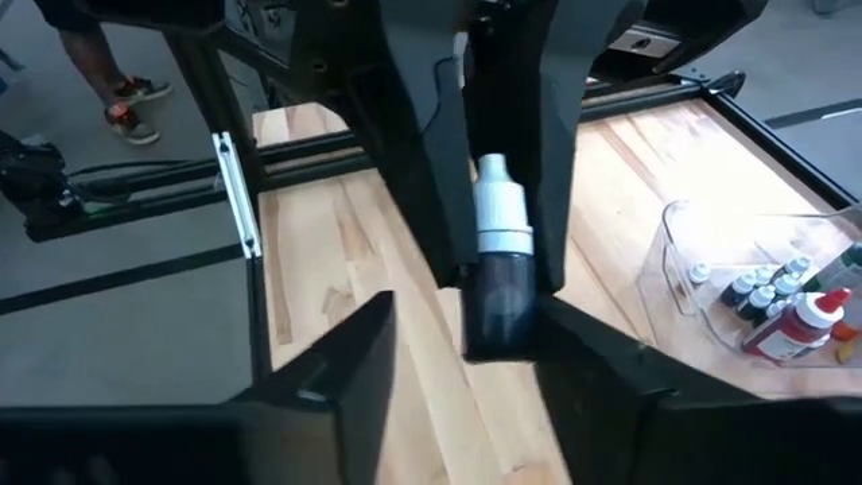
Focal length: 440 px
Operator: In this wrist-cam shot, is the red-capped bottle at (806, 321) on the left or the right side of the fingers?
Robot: Right, that's it.
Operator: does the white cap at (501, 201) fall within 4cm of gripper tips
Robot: yes
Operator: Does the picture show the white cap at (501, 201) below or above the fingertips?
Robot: The white cap at (501, 201) appears above the fingertips in the picture.
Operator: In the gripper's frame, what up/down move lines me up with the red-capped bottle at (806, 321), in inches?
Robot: It's 5.7in down.
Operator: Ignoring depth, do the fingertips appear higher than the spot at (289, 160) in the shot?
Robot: No.
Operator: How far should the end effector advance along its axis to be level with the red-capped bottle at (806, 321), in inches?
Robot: 9.1in more.
